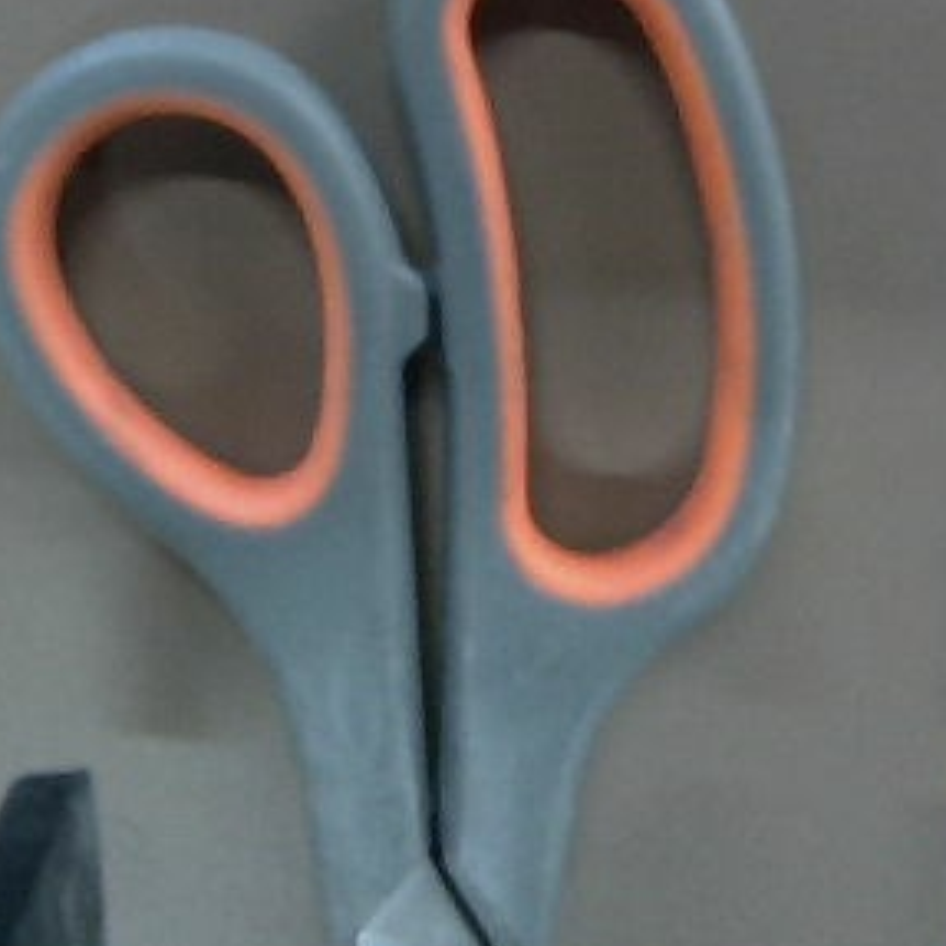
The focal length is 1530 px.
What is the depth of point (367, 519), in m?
0.149
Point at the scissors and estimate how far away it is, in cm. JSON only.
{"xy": [443, 852], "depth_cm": 15.6}
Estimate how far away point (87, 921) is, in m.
0.141
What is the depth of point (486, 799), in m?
0.153
